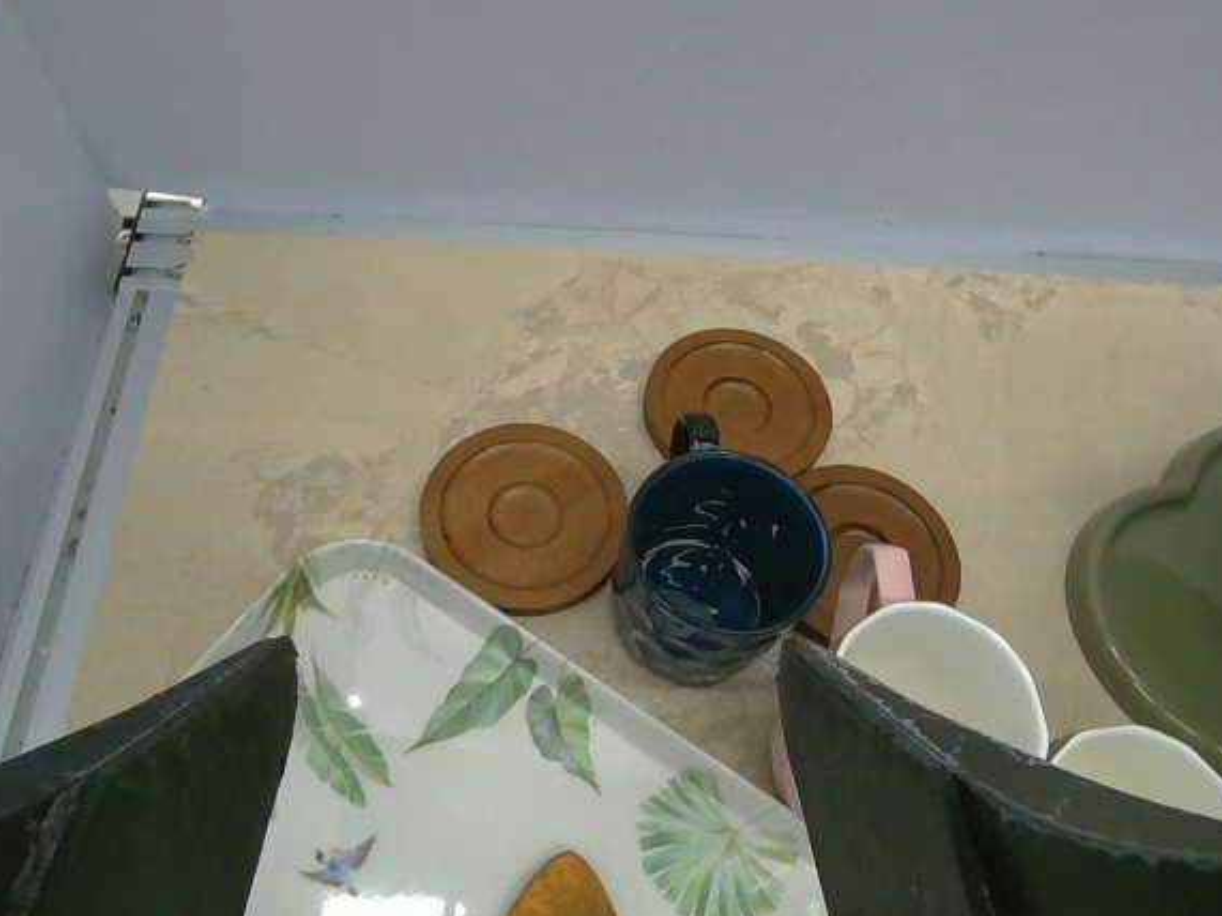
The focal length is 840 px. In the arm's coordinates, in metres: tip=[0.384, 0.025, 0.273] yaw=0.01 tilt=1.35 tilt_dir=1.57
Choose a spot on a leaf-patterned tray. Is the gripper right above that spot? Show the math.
Leaf-patterned tray: at (461, 758)
Spot straight below the gripper: (517, 853)
Offset right in the picture ≈ -0.027 m
Offset up in the picture ≈ 0.040 m
Picture right, in the arm's axes = (cos(yaw), sin(yaw)) = (cos(0.01), sin(0.01)) = (1.000, 0.010)
Picture up, in the arm's axes = (-sin(yaw), cos(yaw)) = (-0.010, 1.000)
Move = offset right × picture right + offset up × picture up = -0.027 × (1.000, 0.010) + 0.040 × (-0.010, 1.000) = (-0.027, 0.040) m
New position = tip + move = (0.384, 0.025) + (-0.027, 0.040) = (0.357, 0.065) m
Length of the move = √((-0.027)² + 0.040²) = 0.048 m
Lined up (within 0.02 m)? 0.048 ≥ 0.02, so no
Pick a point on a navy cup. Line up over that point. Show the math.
Navy cup: at (726, 555)
Spot straight below the gripper: (517, 853)
Offset right in the picture ≈ 0.098 m
Offset up in the picture ≈ 0.137 m
Picture right, in the arm's axes = (cos(yaw), sin(yaw)) = (cos(0.01), sin(0.01)) = (1.000, 0.010)
Picture up, in the arm's axes = (-sin(yaw), cos(yaw)) = (-0.010, 1.000)
Move = offset right × picture right + offset up × picture up = 0.098 × (1.000, 0.010) + 0.137 × (-0.010, 1.000) = (0.097, 0.138) m
New position = tip + move = (0.384, 0.025) + (0.097, 0.138) = (0.481, 0.163) m
Length of the move = √(0.097² + 0.138²) = 0.169 m
Lined up before moving (within 0.02 m)? 0.169 ≥ 0.02, so no
